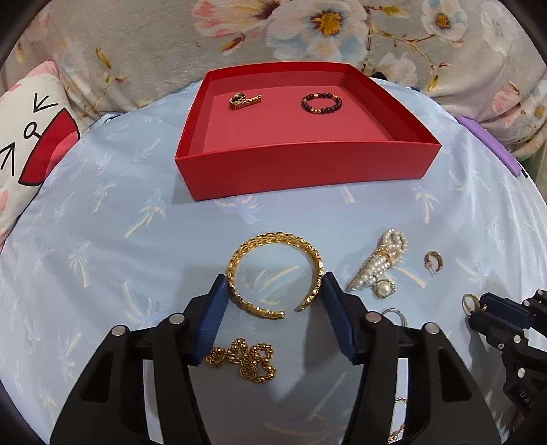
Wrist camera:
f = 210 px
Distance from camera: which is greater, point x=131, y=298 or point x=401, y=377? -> point x=131, y=298
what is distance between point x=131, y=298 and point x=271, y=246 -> 10.9 cm
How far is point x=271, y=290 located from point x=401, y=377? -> 10.1 cm
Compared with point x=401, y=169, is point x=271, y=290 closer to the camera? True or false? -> true
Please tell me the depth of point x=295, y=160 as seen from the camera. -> 15.2 cm
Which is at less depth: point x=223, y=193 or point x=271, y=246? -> point x=271, y=246
